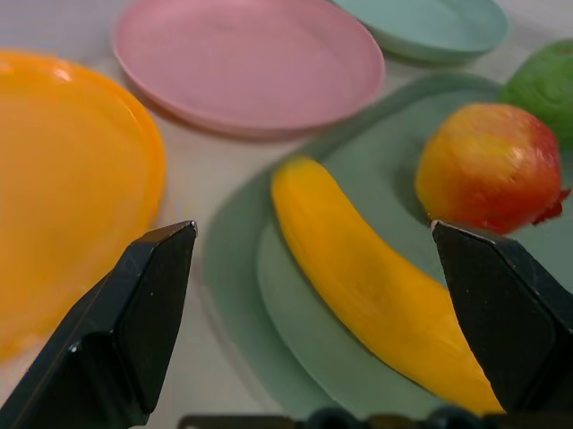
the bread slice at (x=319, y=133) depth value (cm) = Not in frame.
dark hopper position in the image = Not in the image.
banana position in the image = (x=376, y=278)
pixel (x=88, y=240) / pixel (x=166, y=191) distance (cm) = 4.7
